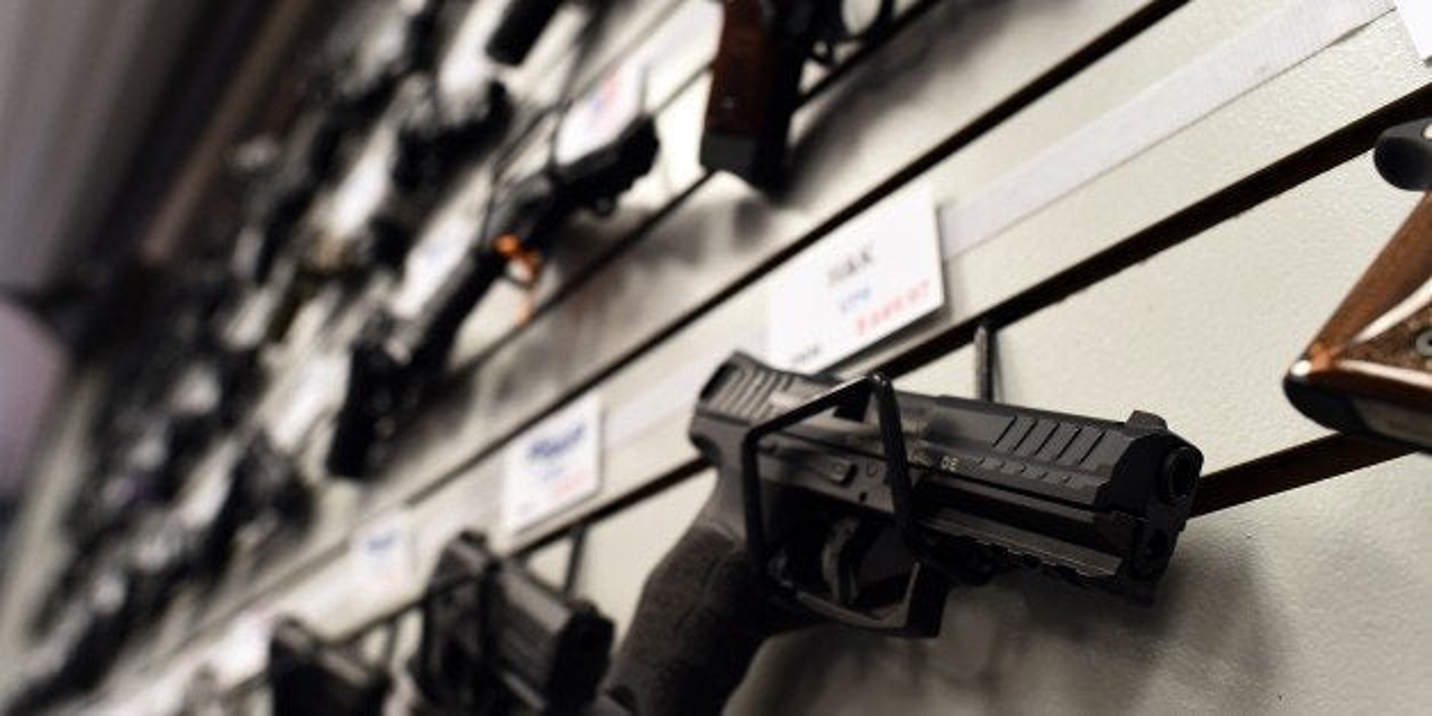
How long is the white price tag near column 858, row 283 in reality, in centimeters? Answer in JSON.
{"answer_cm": 8.8}

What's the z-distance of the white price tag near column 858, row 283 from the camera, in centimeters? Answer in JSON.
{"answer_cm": 70.0}

